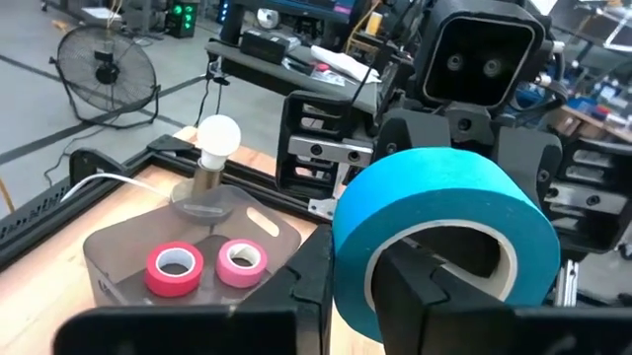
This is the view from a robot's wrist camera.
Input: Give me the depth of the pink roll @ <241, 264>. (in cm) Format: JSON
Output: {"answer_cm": 41.2}
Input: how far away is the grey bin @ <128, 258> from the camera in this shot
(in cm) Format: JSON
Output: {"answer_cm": 34.4}
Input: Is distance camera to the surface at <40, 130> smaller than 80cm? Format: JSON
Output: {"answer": false}
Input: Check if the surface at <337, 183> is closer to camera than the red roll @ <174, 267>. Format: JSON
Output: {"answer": true}
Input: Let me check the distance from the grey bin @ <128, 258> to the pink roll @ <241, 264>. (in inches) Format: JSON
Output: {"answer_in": 5.0}
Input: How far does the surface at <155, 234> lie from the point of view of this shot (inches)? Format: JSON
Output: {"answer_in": 14.5}
